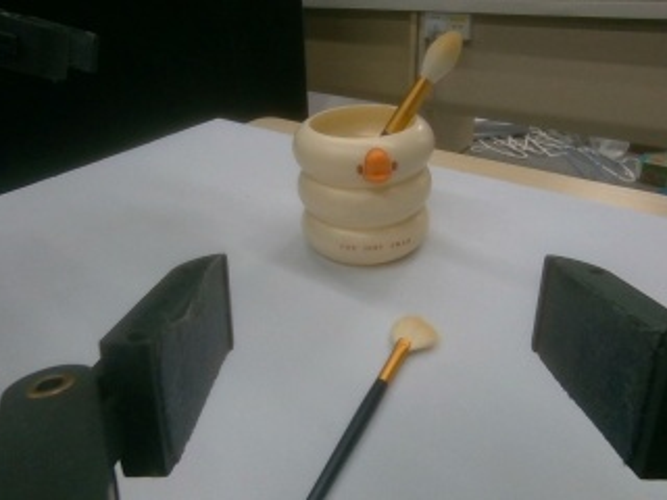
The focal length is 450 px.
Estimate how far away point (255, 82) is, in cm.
77.0
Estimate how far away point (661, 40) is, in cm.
128.0
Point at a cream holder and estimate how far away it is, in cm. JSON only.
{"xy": [365, 178], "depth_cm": 29.5}
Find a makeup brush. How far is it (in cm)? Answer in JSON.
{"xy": [413, 336], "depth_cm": 27.2}
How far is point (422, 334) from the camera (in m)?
0.272
